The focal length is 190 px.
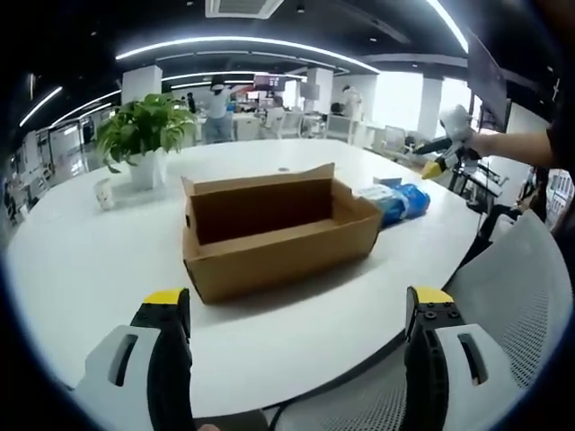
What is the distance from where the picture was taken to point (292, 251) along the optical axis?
0.228 metres

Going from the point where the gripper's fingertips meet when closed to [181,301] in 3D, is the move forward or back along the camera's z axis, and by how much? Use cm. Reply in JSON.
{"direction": "back", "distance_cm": 4.1}

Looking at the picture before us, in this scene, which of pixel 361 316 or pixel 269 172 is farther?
pixel 269 172

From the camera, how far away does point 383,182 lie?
0.513 metres

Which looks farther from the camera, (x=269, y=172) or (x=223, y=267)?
(x=269, y=172)

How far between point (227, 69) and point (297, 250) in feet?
22.443

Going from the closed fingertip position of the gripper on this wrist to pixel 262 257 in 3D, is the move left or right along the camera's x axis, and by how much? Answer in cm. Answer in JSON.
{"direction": "left", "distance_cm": 3.5}

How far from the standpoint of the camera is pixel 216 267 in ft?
0.628

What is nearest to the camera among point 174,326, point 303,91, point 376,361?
point 174,326

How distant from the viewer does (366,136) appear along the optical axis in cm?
415.8

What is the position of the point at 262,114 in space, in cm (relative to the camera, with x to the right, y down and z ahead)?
(-58.6, -171.1, 312.0)

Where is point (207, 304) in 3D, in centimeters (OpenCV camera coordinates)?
(-12.0, 13.1, 21.6)

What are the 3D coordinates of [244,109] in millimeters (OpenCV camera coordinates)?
(-1424, -2800, 4744)

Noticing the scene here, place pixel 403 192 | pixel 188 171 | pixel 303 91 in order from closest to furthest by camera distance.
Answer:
pixel 403 192
pixel 188 171
pixel 303 91

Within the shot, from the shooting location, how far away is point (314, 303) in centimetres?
23.8

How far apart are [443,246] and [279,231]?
0.390m

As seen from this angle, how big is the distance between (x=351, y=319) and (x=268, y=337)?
111 millimetres

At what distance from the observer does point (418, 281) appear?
0.268 m

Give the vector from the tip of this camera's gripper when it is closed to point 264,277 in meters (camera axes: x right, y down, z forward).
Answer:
(-0.037, 0.037, 0.108)

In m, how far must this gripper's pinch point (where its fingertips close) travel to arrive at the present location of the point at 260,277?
0.121

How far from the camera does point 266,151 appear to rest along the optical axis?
0.899 meters

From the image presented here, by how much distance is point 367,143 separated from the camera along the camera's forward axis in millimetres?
4235

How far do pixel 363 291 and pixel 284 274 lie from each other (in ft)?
0.407

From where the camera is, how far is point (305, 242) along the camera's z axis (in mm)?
231

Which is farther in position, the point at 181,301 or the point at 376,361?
the point at 376,361

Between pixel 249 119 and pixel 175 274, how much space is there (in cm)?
323.3

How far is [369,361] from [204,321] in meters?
0.215
